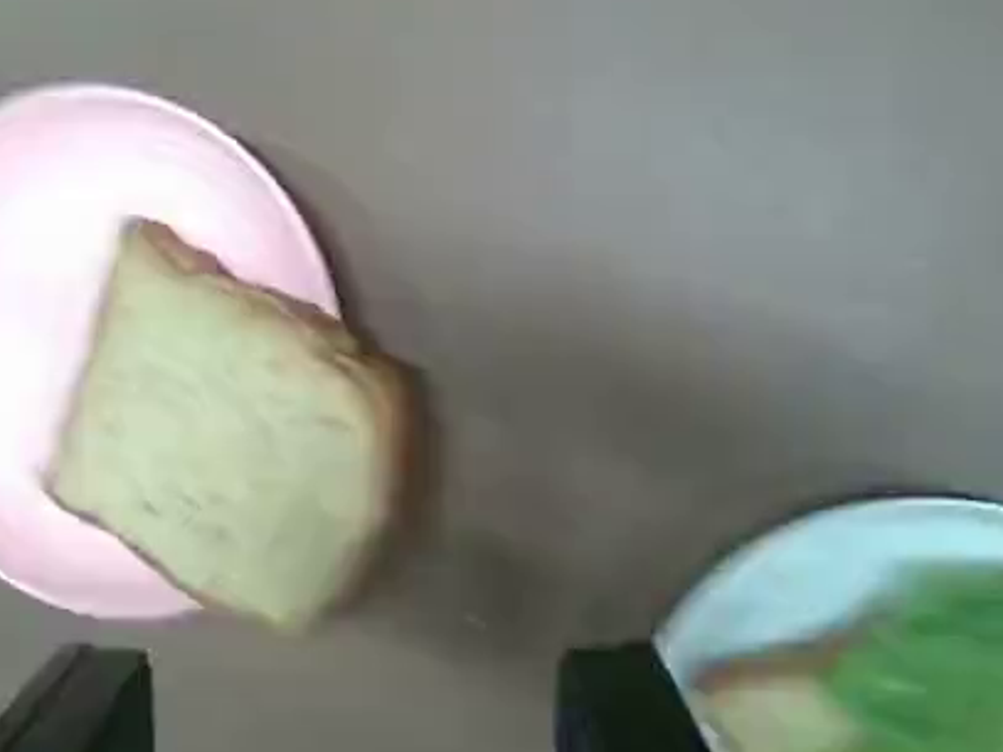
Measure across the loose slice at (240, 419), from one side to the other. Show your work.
Physical size: about 10.8 cm
Opposite edges: (159, 568), (303, 304)
Size in the image = sqrt((303 - 159)^2 + (568 - 304)^2) = 301 px
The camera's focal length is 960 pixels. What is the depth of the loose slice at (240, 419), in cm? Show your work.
Depth = focal length * physical size / size in the image = 960 * 10.8 / 301 = 34.4 cm
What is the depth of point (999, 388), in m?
0.306
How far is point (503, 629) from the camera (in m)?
0.356
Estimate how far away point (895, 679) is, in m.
0.292
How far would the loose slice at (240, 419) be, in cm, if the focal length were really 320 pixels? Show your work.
Depth = focal length * physical size / size in the image = 320 * 10.8 / 301 = 11.5 cm
